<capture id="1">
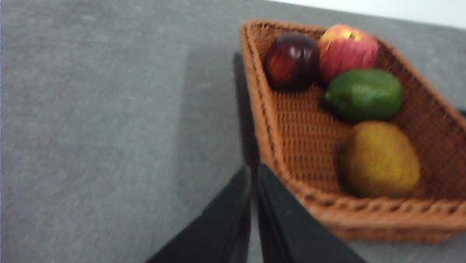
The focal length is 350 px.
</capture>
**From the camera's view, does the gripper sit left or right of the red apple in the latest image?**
left

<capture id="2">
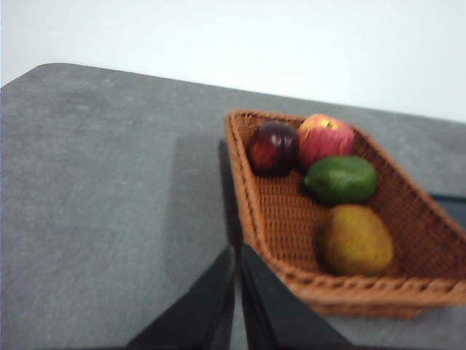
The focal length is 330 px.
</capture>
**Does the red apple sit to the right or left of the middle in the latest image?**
right

